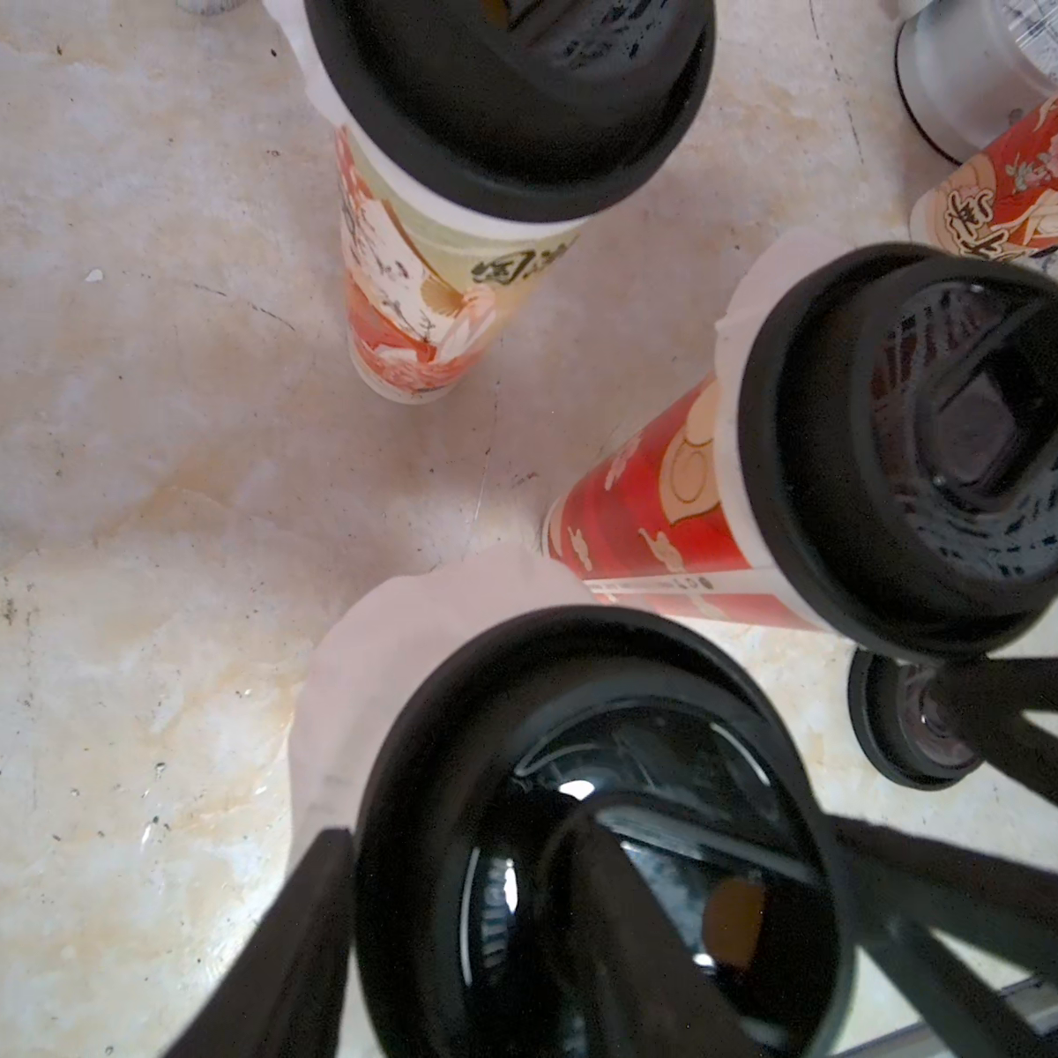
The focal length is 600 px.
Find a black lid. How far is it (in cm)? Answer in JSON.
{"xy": [530, 104], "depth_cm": 10.8}
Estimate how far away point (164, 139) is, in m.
0.28
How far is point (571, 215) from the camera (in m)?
0.13
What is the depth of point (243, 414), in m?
0.27
